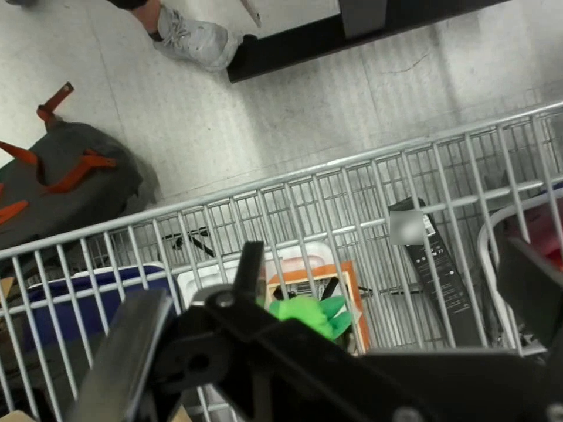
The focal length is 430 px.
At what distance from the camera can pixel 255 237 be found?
1053mm

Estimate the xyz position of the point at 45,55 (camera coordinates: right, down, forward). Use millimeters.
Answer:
(-604, -400, 1144)

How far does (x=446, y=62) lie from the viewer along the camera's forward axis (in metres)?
0.934

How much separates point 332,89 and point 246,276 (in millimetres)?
923

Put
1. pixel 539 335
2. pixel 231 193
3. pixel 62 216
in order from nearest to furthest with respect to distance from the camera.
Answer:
pixel 539 335, pixel 231 193, pixel 62 216

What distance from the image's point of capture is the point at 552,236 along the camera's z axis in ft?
2.230

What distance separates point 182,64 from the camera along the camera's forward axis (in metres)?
1.067

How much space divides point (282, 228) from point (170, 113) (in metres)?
0.401

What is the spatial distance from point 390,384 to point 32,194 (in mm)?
1019

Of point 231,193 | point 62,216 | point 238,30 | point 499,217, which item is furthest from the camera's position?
point 238,30

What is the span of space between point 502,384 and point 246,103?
1009 mm

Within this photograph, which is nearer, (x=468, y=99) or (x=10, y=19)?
(x=468, y=99)

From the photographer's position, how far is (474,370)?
8.8 cm

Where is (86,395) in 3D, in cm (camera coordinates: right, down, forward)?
(-3.7, 3.5, 8.5)

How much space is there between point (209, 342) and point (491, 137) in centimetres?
95.5

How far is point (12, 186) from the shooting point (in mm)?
970

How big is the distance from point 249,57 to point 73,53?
49.2 centimetres

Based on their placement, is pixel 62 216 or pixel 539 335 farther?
pixel 62 216

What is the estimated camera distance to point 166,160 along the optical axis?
110.1 centimetres

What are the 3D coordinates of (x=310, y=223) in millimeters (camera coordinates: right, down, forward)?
(69, 28, 1017)

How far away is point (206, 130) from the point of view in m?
1.070

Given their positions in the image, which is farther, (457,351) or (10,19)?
(10,19)

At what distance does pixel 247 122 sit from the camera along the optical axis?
41.13 inches
